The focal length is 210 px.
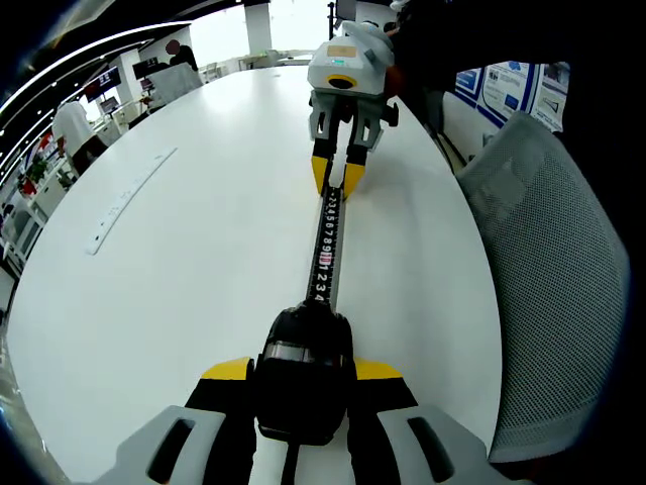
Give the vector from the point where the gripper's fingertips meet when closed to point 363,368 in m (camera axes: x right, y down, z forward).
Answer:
(0.021, -0.007, -0.027)

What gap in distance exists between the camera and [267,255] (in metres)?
0.216

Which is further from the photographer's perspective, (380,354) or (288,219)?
(288,219)

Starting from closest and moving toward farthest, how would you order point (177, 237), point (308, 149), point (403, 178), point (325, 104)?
point (325, 104), point (177, 237), point (403, 178), point (308, 149)

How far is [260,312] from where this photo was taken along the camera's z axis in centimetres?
18.3

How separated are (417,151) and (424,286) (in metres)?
0.297

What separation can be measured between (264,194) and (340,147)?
17.1cm

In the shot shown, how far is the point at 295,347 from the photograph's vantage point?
0.087 m

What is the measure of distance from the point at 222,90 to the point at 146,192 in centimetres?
82.6

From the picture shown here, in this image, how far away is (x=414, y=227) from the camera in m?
0.236

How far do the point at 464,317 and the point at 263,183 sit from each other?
11.73 inches

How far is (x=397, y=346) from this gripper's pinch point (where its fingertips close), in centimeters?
8.8

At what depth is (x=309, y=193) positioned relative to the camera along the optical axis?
26.8 cm

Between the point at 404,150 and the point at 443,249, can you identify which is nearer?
the point at 443,249

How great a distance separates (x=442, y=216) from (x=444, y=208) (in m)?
0.020

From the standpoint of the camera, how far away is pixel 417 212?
0.823 ft

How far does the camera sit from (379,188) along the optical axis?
0.275 metres

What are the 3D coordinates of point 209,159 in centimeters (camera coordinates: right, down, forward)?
(-18.7, -17.9, 33.3)

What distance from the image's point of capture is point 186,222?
0.804ft

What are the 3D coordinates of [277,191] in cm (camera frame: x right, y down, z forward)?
(-4.5, -8.6, 27.1)

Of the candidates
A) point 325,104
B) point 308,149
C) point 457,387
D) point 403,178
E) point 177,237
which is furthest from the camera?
point 308,149

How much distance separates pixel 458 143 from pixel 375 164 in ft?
8.474

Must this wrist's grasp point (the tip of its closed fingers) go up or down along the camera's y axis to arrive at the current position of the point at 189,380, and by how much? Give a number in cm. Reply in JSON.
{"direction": "down", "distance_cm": 5.1}

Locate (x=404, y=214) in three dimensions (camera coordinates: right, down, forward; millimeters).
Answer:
(116, -53, 248)

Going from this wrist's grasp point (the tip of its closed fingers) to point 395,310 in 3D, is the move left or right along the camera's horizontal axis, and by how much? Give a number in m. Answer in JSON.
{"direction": "right", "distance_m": 0.073}

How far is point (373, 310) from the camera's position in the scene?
0.184 metres

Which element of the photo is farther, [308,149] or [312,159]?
[308,149]
